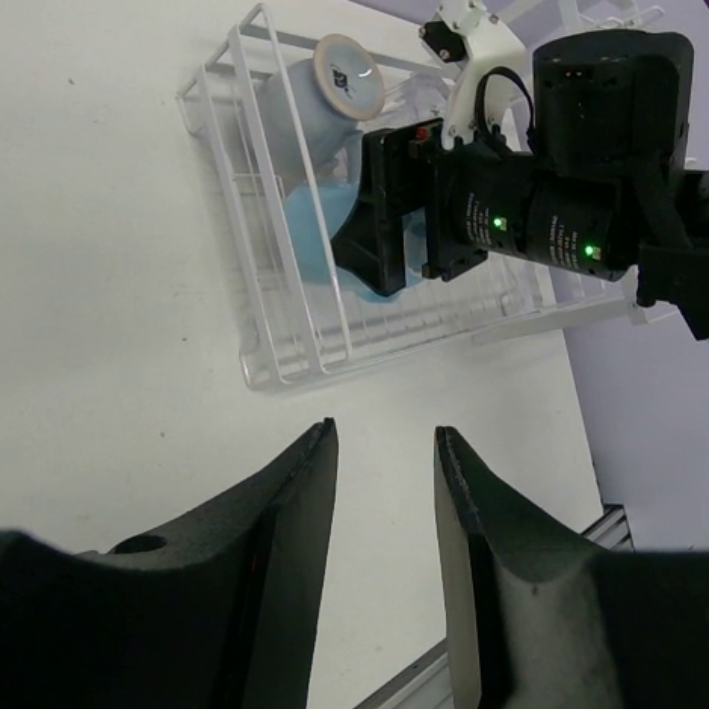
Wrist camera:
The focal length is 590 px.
[INFO] sideways alignment to the mug @ (337, 86) (meters; count right as positive): -0.050
